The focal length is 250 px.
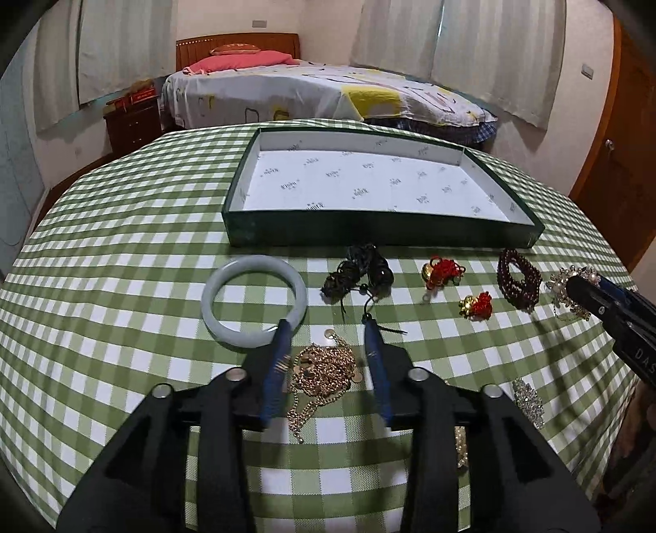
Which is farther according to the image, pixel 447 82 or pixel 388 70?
pixel 388 70

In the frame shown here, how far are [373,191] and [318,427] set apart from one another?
0.757ft

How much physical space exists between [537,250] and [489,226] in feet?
0.383

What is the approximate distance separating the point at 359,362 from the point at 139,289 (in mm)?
166

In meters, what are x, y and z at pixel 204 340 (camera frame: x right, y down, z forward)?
(-0.075, 0.045, 0.135)

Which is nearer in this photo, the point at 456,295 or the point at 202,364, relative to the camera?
the point at 202,364

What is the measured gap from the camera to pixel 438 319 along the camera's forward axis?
16.0 centimetres

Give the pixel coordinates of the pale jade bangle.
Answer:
(254,303)

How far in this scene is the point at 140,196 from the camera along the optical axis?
0.237m

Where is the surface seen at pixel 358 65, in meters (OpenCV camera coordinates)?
(0.264, -1.714, 1.672)

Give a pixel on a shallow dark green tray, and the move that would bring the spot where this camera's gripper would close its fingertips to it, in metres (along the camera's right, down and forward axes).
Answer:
[381,235], offset (0.042, -0.057, 0.064)

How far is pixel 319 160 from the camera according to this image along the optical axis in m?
0.309

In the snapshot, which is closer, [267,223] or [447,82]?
[267,223]

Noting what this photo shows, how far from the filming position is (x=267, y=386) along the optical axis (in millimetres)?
74

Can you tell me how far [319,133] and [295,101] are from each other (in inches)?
14.83

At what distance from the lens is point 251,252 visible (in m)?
0.187

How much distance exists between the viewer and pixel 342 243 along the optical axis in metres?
0.198

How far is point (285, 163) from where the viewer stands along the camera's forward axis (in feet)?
0.968

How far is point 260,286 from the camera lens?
0.549ft
